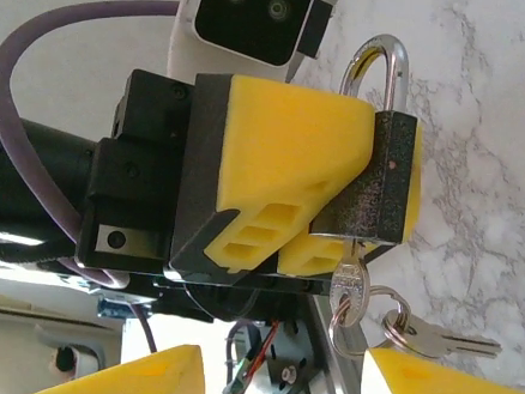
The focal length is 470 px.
Relative to the gripper, how far over to the left or right is the dark grey metal padlock? No need to be exact.
Answer:
That's 0.02 m right.
How far forward must the end effector still travel before its fingertips draw even with the dark grey metal padlock? No need to be exact.
Answer:
0.02 m ahead.
